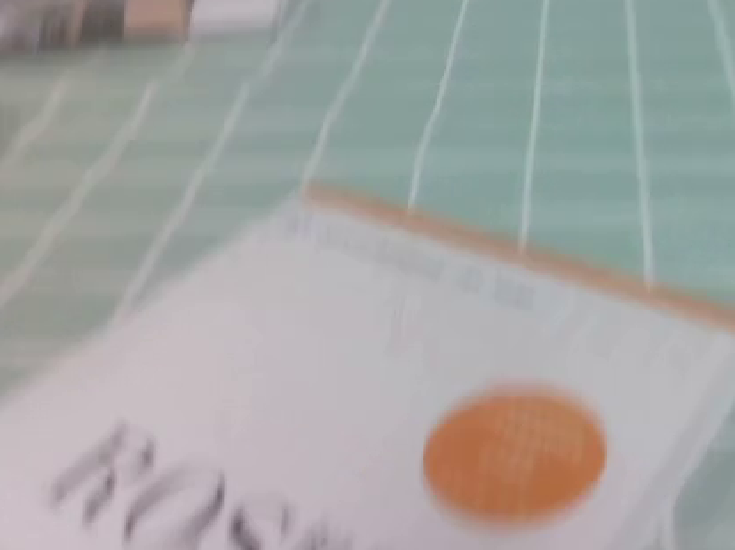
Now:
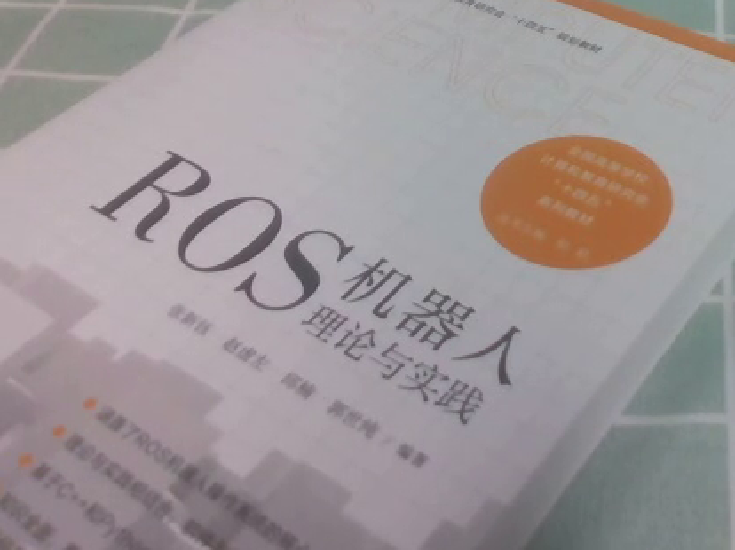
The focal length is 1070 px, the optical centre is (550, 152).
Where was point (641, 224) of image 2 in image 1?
[579, 476]
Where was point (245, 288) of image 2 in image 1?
out of view
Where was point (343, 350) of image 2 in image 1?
out of view
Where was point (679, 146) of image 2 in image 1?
[612, 393]
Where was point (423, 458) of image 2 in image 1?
out of view
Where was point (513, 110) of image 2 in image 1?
[452, 366]
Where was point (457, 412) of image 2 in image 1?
out of view
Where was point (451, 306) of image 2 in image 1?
out of view
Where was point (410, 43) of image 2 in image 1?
[352, 304]
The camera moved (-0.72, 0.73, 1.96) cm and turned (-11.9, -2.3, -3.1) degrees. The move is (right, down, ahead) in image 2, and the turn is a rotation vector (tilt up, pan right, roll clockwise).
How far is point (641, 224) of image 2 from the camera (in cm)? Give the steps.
Match in image 1: (579, 476)
Lens distortion: small
Corrected for the turn = (579, 476) rotated by (11.9, 2.3, 3.1) degrees = (609, 247)
Shift in x = 609 − 641 = -32 px
Pixels from centre = 609 − 550 = 59 px
Depth = (focal length × move right − pixels from centre × move ahead) ÷ shift = (1070 × (-0.72) − 59 × 1.96) ÷ (-32) = (-770.4 − 115.64) ÷ (-32) = -886.04 ÷ (-32) = 27.7 cm
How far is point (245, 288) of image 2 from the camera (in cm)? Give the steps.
Match in image 1: out of view, so can't triangulate
Depth ≈ 26.7 cm
